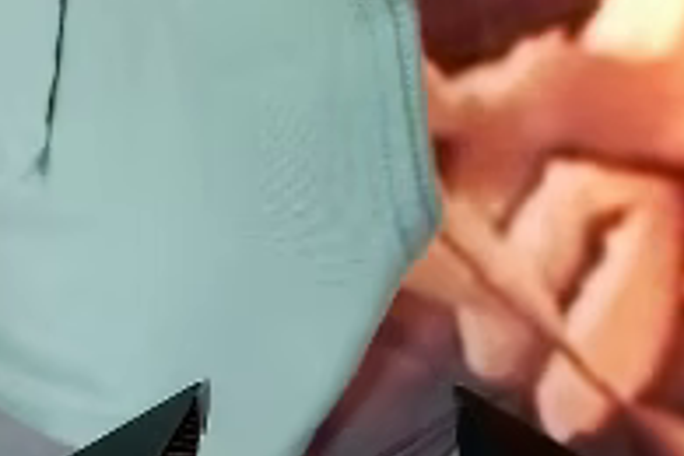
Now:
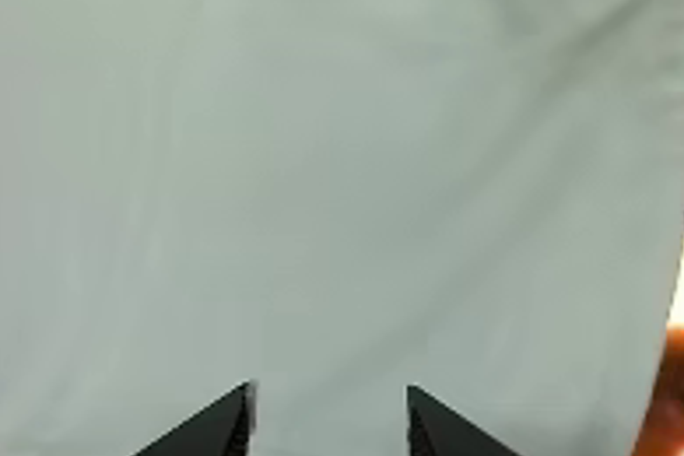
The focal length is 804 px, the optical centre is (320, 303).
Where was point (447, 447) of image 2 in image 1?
on the gripper
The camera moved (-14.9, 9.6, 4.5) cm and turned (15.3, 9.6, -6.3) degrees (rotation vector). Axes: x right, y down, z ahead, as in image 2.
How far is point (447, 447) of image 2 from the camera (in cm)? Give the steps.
Match in image 1: it moves with the camera, so can't triangulate
Depth ≈ 16.6 cm
